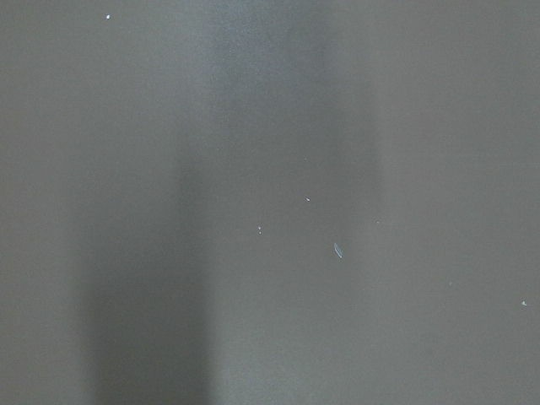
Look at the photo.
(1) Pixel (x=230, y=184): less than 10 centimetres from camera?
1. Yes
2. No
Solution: 2. No
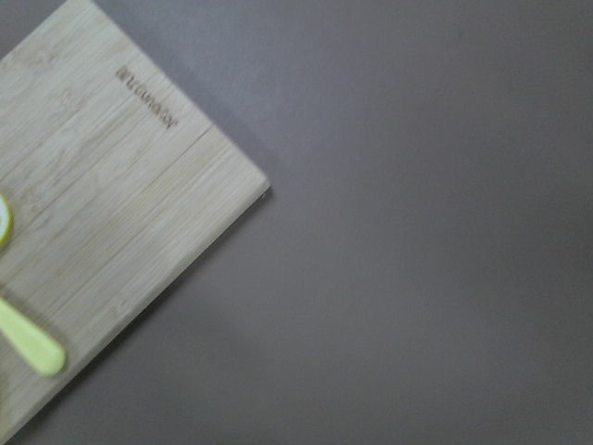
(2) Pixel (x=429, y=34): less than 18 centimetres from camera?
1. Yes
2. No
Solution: 2. No
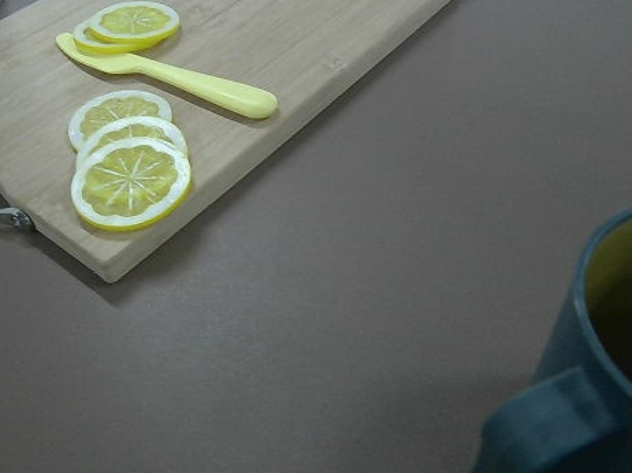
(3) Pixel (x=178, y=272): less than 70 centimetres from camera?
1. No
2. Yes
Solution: 2. Yes
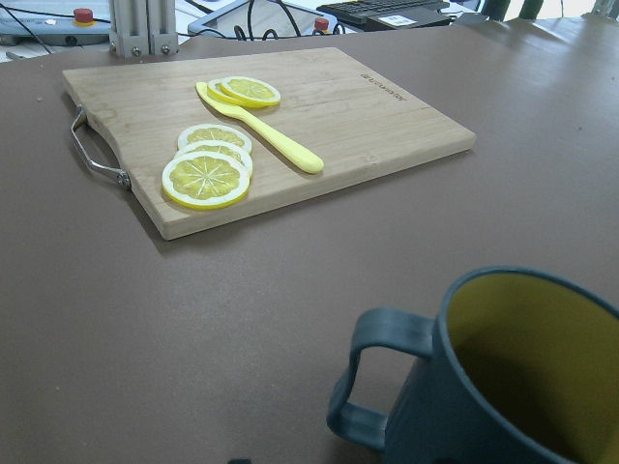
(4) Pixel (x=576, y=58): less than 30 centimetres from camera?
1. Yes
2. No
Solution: 2. No
